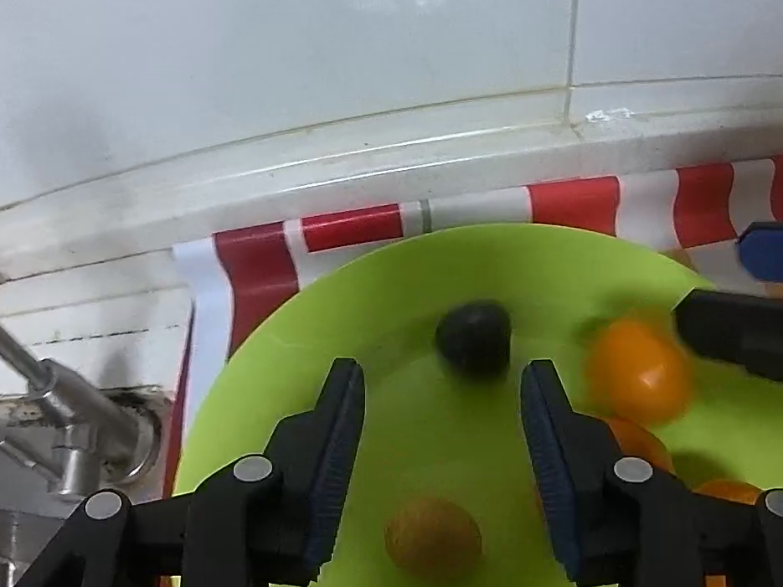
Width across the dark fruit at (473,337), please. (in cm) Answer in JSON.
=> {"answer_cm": 2.7}
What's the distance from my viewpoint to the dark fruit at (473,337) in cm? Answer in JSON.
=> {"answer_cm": 17.8}
